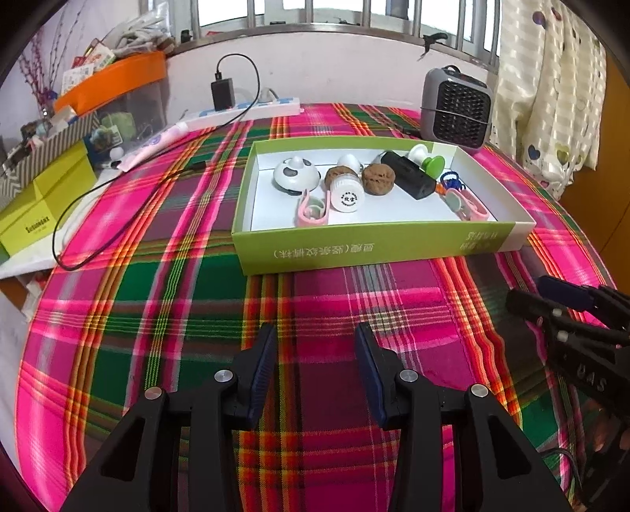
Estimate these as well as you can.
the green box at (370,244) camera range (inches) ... 5.6
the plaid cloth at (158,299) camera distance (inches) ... 5.6
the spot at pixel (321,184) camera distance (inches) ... 8.6
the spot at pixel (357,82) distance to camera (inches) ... 18.8
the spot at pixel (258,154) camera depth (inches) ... 8.9
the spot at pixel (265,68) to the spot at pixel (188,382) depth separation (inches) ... 12.8
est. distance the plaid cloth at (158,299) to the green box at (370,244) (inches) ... 5.7
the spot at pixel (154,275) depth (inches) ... 6.1
